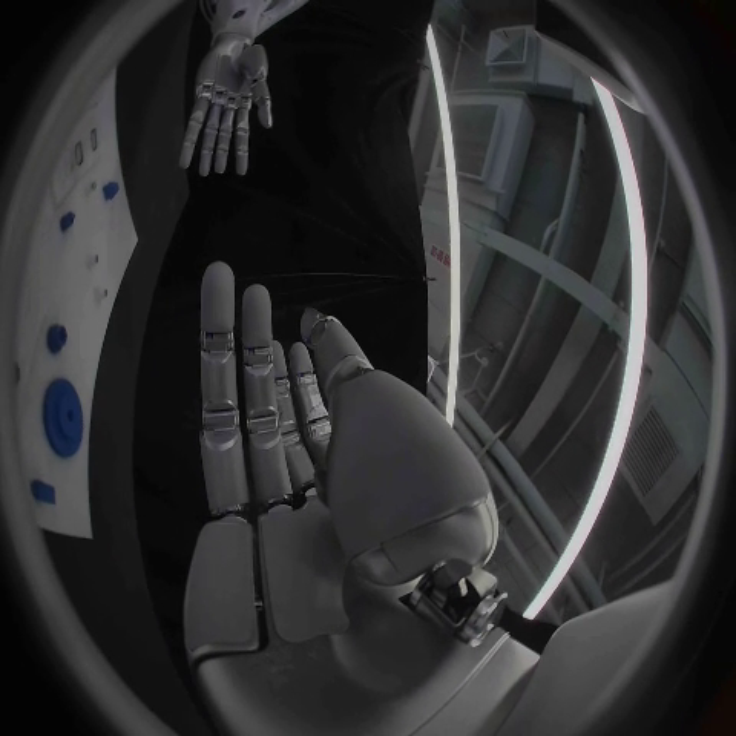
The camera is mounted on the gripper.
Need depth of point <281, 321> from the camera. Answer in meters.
About 0.750 m.
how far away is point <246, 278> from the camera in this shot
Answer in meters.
About 0.651 m.
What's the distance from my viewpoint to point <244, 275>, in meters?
About 0.646 m.
